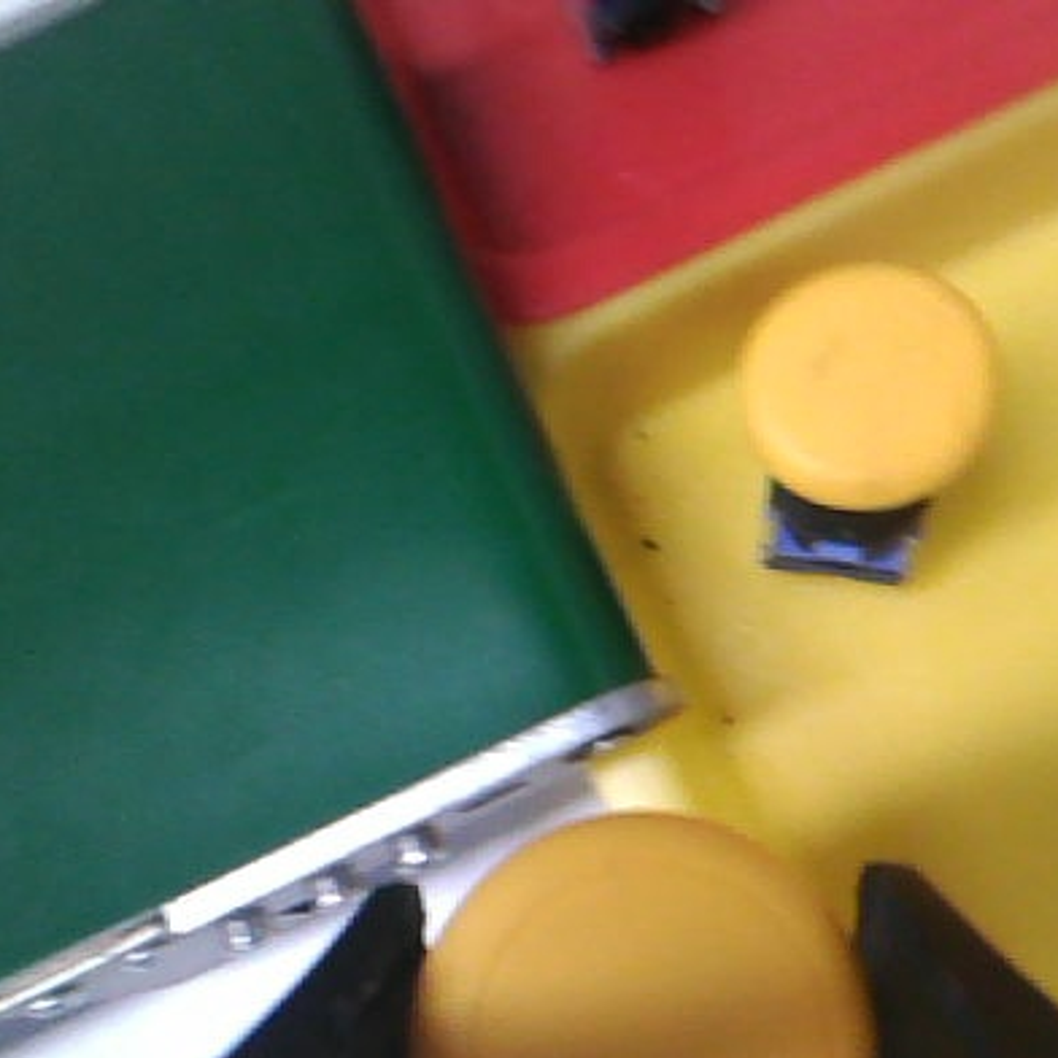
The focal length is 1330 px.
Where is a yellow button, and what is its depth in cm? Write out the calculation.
Position in the image: (870, 357)
Edge pixels: (743, 387), (994, 387)
Apparent span = 994 - 743 = 251 px
True span: about 3.7 cm
Distance from the camera = focal length * true span / apparent span = 1330 * 3.7 / 251 = 19.6 cm
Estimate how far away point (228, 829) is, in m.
0.200
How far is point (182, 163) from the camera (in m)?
0.221
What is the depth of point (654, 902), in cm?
10.0
